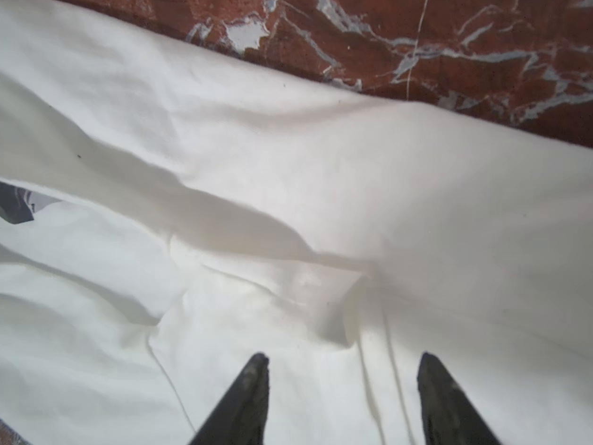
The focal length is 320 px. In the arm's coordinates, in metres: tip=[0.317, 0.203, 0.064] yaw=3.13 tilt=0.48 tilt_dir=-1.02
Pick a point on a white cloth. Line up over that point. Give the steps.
White cloth: at (337, 230)
Where the gripper would land: (365, 300)
Gap right in the image ≈ -0.013 m
Gap up in the image ≈ 0.029 m
Image right, in the arm's axes = (cos(yaw), sin(yaw)) = (cos(3.13), sin(3.13)) = (-1.000, 0.012)
Image up, in the arm's axes = (-sin(yaw), cos(yaw)) = (-0.012, -1.000)
Move = gap right × image right + gap up × image up = -0.013 × (-1.000, 0.012) + 0.029 × (-0.012, -1.000) = (0.013, -0.029) m
New position = tip + move = (0.317, 0.203) + (0.013, -0.029) = (0.330, 0.174) m
Distance to move = √(0.013² + (-0.029)²) = 0.032 m
Lined up to begin with (within 0.02 m)? 0.032 ≥ 0.02, so no
